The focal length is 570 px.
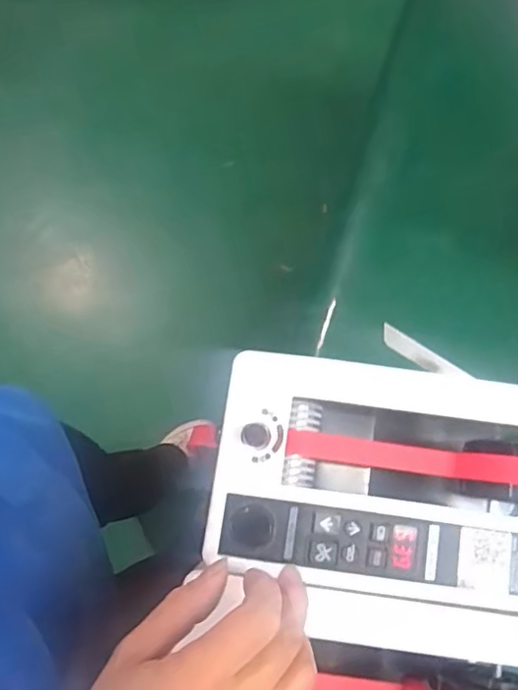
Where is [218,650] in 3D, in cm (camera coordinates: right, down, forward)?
(-1.5, 12.1, 22.0)

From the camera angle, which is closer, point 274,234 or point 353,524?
point 353,524

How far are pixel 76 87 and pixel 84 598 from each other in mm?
1377

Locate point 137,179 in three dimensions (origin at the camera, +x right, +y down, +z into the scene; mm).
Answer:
(-283, -394, 1426)

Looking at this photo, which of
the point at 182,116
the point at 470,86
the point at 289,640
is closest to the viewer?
the point at 289,640

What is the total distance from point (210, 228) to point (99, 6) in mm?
583

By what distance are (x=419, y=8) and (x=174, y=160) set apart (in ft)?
2.856

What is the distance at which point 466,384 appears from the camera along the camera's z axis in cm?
34.5

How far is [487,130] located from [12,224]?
4.069 ft

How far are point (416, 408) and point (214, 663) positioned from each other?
0.188 metres

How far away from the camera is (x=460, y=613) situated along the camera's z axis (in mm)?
319

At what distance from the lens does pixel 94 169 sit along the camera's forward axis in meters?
1.446

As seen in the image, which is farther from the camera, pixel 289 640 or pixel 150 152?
pixel 150 152

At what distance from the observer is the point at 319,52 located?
1.423m

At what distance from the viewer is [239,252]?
1.428 metres

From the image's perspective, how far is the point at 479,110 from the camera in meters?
0.550

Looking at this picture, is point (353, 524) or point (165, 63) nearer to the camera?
point (353, 524)

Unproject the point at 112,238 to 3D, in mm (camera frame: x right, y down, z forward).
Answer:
(-354, -259, 1459)

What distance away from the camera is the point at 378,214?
0.526 m

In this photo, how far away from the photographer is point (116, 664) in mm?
238

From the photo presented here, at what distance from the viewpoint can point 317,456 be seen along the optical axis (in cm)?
35.1

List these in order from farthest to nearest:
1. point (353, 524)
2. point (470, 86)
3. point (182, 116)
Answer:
point (182, 116), point (470, 86), point (353, 524)

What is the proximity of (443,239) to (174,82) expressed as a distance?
1.053m
